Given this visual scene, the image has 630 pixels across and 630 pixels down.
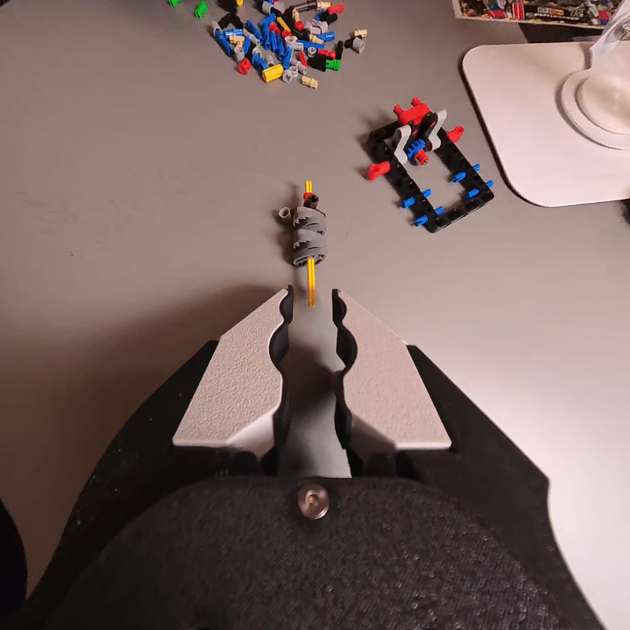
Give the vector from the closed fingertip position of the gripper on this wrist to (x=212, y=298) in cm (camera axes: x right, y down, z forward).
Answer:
(-6.4, 0.4, 1.2)

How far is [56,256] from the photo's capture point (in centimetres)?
16.4

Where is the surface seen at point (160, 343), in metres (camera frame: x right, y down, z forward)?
(-0.091, 0.017, 0.156)

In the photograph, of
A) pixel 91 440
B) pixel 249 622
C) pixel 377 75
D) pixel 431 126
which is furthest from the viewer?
pixel 377 75

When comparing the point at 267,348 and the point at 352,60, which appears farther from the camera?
the point at 352,60

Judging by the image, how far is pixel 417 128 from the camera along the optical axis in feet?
0.593

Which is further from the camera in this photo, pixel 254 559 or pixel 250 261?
pixel 250 261

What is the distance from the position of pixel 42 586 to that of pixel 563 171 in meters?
0.331

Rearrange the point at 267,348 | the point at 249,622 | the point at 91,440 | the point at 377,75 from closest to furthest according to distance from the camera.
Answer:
1. the point at 249,622
2. the point at 267,348
3. the point at 91,440
4. the point at 377,75

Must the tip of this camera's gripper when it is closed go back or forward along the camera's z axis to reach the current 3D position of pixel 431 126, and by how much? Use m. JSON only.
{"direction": "forward", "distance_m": 0.034}

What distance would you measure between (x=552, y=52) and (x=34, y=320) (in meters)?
0.461

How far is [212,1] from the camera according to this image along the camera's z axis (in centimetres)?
23.3

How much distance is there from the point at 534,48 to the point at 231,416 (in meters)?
0.391

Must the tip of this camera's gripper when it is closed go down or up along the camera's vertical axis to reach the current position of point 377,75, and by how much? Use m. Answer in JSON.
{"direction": "up", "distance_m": 0.189}

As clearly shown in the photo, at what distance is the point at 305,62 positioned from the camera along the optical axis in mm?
217

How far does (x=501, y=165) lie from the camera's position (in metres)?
0.209

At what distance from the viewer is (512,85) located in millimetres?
228

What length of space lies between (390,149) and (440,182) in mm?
46

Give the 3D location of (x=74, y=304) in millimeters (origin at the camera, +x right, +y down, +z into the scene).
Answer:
(-143, -7, 158)

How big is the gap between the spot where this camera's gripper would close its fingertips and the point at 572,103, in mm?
277

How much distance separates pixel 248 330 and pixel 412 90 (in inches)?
10.03

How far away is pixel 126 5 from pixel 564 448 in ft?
1.522

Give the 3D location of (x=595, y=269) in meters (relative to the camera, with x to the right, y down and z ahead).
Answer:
(0.202, -0.033, 0.191)

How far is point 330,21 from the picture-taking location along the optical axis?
0.232m

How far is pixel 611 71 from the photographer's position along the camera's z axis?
0.236 m

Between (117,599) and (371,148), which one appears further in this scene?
(371,148)

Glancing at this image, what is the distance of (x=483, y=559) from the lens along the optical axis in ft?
0.140
